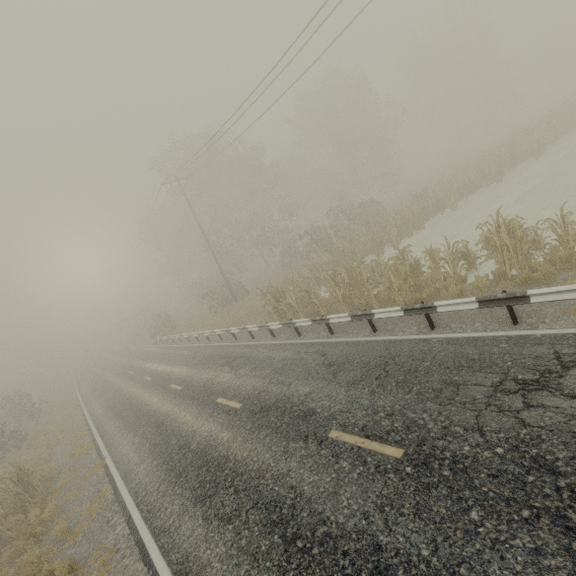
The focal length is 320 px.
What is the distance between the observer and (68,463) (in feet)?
47.0

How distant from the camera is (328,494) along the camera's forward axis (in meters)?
5.31

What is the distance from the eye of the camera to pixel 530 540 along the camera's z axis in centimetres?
341

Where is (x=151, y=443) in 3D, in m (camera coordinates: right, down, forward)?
(-4.74, 5.40, 11.01)

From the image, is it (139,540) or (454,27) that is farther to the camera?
(454,27)

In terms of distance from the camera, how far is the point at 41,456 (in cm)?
1578

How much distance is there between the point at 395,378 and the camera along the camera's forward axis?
7.23 meters

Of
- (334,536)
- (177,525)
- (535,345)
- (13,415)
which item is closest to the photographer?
(334,536)

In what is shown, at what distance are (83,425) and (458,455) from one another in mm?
20991

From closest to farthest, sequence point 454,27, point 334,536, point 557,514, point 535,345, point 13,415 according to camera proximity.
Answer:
point 557,514
point 334,536
point 535,345
point 13,415
point 454,27

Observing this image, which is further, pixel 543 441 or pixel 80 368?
pixel 80 368

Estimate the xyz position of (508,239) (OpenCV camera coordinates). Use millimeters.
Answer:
(6194, -1373, 8757)

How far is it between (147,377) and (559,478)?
2076cm

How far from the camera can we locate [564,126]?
22693 millimetres

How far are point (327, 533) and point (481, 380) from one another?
380 centimetres

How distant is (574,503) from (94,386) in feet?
107

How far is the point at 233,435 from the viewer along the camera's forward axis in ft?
28.2

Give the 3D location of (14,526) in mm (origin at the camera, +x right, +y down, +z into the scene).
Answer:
(-9069, 7898, 10553)

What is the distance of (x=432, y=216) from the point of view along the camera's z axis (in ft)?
69.3

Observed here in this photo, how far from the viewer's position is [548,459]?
13.2 ft

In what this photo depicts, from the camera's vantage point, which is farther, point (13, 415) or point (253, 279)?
point (253, 279)

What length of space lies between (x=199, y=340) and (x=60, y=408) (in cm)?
1579

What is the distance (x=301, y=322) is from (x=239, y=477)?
6.48 m
